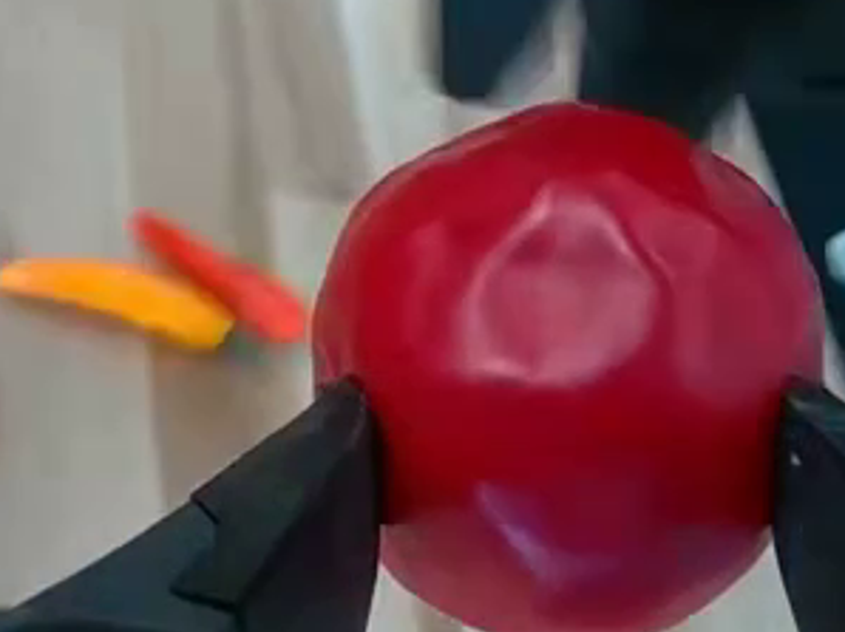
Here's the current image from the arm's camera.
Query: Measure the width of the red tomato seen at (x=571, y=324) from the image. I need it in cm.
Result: 5.3 cm, roughly.
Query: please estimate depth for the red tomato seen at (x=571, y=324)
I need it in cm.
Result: I'd say 9.4 cm.
